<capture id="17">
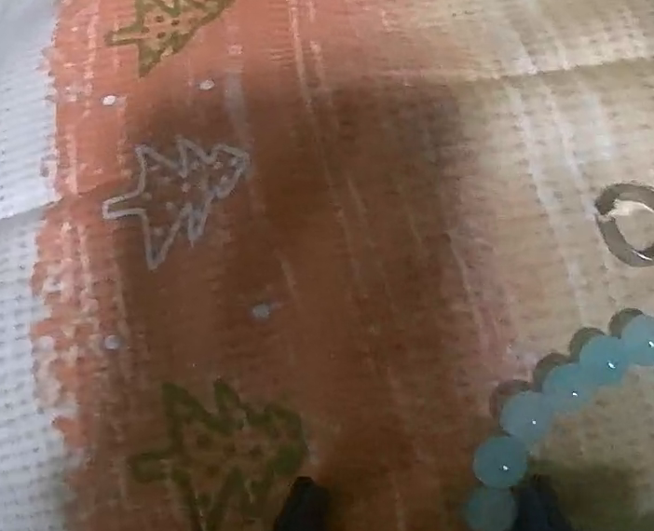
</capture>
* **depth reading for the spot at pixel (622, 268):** 12 cm
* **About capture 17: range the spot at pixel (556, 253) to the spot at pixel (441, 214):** 3 cm
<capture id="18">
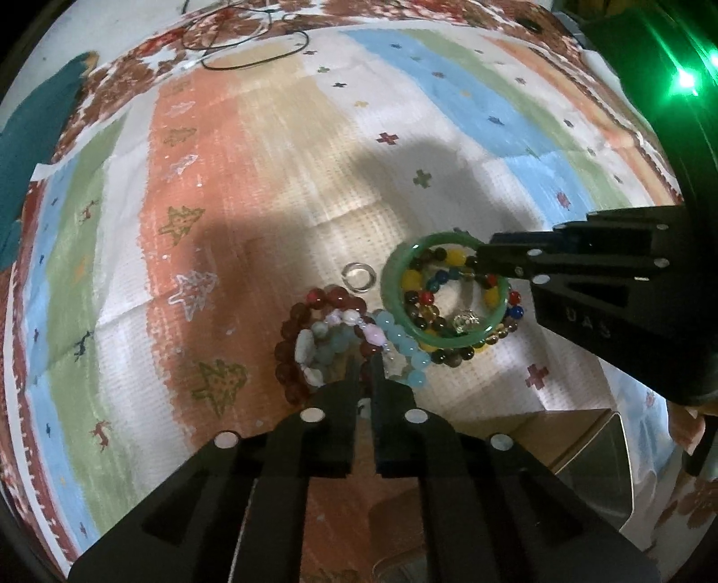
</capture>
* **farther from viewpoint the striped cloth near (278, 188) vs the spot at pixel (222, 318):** the striped cloth near (278, 188)
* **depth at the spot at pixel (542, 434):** 12 cm
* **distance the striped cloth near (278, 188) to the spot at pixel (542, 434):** 25 cm
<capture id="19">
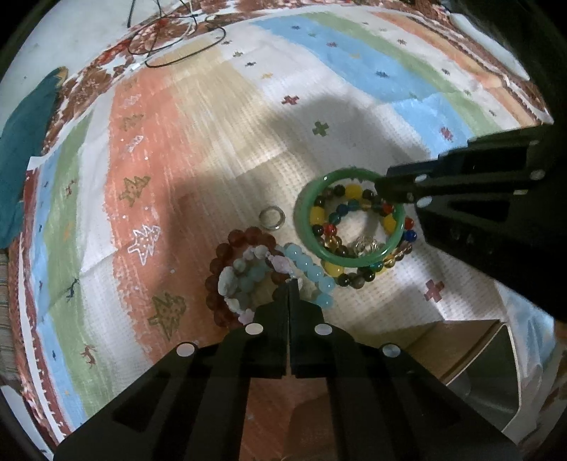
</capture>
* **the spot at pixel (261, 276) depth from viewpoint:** 15 cm
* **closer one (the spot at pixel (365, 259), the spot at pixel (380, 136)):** the spot at pixel (365, 259)
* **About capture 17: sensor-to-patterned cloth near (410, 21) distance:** 15 cm
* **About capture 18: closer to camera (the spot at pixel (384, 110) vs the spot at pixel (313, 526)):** the spot at pixel (313, 526)
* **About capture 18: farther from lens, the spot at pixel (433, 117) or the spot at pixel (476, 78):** the spot at pixel (476, 78)
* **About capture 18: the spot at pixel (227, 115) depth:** 23 cm
